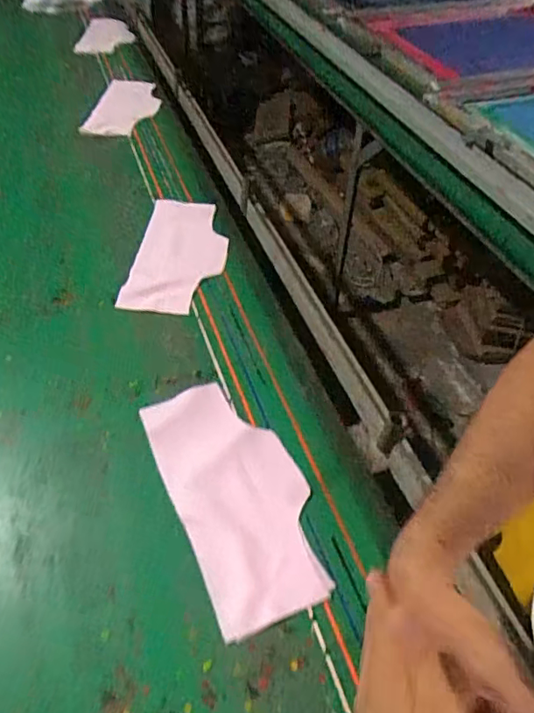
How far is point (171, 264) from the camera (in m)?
0.821
